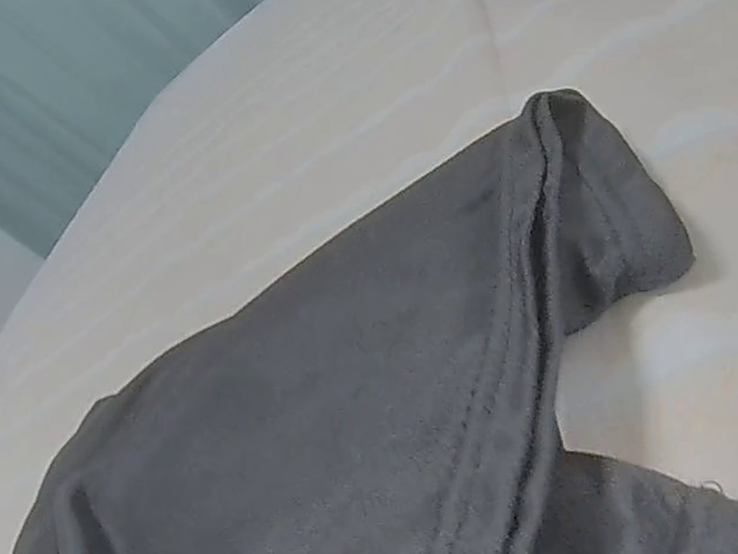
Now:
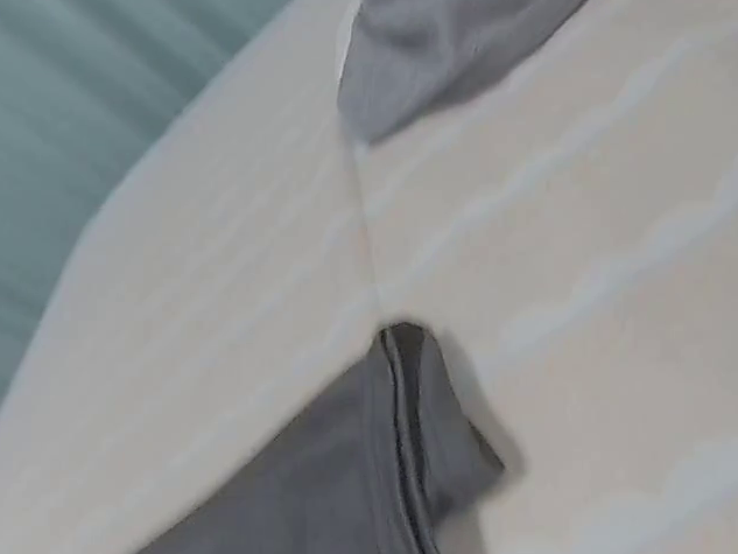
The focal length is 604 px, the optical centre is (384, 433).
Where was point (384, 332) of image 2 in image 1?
[536, 103]
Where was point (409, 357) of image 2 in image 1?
[569, 125]
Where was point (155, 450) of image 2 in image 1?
[222, 261]
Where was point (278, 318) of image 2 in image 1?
[384, 133]
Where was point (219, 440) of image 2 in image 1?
[301, 243]
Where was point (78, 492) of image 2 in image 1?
[126, 310]
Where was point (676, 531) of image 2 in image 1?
out of view
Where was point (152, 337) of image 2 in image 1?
[230, 167]
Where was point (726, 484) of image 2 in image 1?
out of view
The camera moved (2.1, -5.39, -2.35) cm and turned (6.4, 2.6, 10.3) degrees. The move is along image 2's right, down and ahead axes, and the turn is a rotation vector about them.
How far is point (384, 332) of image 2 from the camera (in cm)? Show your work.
Match in image 1: (536, 103)
Lens distortion: too large to triangulate
Estimated depth ≈ 21.2 cm
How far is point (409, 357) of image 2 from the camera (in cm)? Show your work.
Match in image 1: (569, 125)
Lens distortion: too large to triangulate
Estimated depth ≈ 20.4 cm
